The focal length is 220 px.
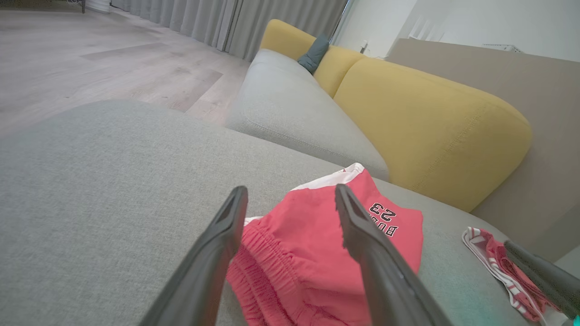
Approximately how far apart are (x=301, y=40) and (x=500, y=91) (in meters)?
2.15

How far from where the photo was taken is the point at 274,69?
1331 millimetres

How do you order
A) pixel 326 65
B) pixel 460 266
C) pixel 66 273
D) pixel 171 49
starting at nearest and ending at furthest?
pixel 66 273, pixel 460 266, pixel 326 65, pixel 171 49

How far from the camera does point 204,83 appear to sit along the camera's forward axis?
68.38 inches

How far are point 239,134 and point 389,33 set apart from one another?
1.94 meters

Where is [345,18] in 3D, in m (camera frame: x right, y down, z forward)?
(0.764, -2.126, 2.982)

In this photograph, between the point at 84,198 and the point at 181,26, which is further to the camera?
the point at 181,26

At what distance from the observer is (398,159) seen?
79.9 centimetres

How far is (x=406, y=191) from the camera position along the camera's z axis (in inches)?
20.87

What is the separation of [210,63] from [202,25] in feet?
4.04

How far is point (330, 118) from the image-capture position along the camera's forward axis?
0.85m

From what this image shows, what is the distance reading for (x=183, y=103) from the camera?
129.8 cm

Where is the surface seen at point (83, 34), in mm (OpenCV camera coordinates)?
(-1551, -1046, 1566)

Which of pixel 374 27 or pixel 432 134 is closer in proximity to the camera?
pixel 432 134

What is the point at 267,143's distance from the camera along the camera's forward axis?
45.9cm

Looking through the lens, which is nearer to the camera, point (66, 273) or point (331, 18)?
point (66, 273)

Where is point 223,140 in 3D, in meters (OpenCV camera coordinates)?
(-0.114, -0.057, 0.380)

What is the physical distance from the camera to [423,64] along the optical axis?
130.5cm

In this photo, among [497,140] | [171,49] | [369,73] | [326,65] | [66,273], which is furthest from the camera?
[171,49]

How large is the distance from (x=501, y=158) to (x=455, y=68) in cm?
65.9

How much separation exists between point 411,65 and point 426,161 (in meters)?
1.04

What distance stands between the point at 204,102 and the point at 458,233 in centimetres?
147.3

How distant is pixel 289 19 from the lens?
10.446 ft
